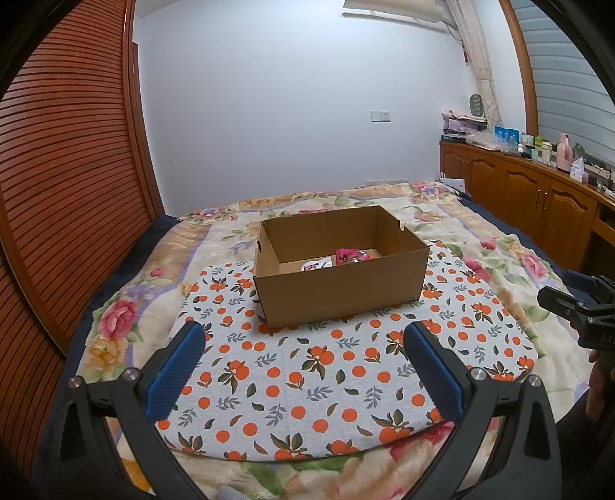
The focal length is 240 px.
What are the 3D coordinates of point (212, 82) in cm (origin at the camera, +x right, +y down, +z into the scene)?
(-74.3, -137.7, 140.2)

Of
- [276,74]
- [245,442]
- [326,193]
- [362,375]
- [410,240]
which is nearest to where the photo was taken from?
[245,442]

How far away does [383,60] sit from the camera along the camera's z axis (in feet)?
4.585

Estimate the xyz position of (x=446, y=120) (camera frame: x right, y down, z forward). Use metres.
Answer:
(1.275, -1.219, 1.608)

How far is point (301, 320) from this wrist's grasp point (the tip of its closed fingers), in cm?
30.5

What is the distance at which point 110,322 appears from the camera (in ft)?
1.257

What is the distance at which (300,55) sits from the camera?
1366 mm

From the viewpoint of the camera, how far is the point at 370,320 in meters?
0.421

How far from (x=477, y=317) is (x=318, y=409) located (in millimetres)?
350

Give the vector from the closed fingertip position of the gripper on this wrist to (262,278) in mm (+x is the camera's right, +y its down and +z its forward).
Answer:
(-66, 1, 232)

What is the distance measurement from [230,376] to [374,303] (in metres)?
0.289

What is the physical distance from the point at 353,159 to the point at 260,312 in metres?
1.721

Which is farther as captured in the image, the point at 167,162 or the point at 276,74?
the point at 167,162

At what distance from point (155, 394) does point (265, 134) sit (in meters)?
1.930

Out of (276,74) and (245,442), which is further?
(276,74)

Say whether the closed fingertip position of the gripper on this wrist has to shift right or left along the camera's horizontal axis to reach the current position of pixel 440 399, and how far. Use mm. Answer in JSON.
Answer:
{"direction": "right", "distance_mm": 52}

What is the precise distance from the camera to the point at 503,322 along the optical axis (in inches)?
13.23

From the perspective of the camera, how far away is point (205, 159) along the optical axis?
67.71 inches

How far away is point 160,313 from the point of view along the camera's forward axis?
0.453m

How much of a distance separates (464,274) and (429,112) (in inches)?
74.55

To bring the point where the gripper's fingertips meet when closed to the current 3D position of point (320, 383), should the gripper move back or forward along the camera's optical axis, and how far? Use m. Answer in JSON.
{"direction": "forward", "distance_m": 0.187}

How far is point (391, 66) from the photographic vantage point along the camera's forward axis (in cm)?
141.9

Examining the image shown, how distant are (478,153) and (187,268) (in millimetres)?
1942

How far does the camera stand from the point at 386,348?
0.359 m

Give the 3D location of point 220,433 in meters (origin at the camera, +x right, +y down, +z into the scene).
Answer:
(-0.120, 0.250, 0.246)

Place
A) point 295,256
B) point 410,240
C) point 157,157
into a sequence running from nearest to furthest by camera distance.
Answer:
1. point 410,240
2. point 295,256
3. point 157,157

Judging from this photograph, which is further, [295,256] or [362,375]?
[295,256]
